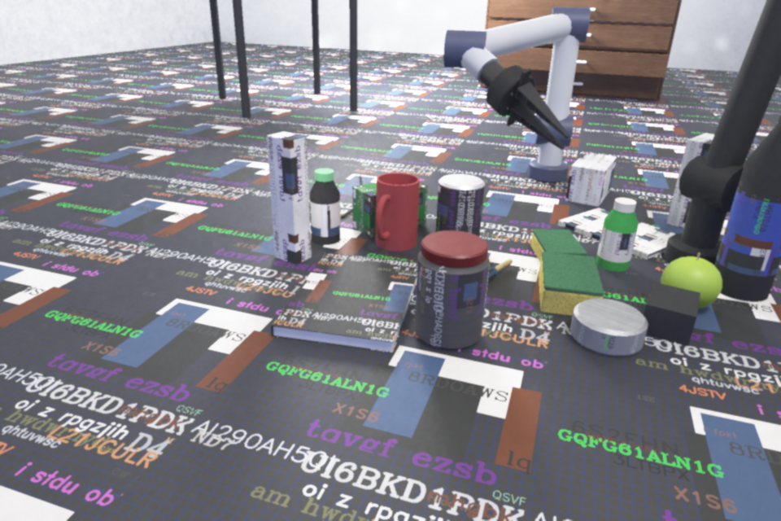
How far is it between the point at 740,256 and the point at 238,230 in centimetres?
77.3

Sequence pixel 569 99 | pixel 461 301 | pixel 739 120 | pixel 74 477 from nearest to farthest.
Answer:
pixel 74 477 → pixel 461 301 → pixel 739 120 → pixel 569 99

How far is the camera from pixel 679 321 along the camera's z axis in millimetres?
681

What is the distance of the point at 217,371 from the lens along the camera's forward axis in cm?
61.8

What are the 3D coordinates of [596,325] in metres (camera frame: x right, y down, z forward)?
(0.240, 0.075, 0.659)

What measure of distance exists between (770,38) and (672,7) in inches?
66.94

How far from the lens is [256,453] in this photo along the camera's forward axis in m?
0.510

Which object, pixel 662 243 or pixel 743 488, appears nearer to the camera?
pixel 743 488

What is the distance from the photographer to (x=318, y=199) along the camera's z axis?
2.959ft

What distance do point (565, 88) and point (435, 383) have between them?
0.851 m

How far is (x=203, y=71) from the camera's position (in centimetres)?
285.7

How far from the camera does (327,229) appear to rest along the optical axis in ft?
3.029

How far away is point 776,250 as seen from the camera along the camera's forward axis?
0.760 metres

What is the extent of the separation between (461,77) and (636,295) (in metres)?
2.291

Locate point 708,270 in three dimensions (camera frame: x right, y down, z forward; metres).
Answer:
(0.414, 0.013, 0.736)

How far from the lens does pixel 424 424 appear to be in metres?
0.550
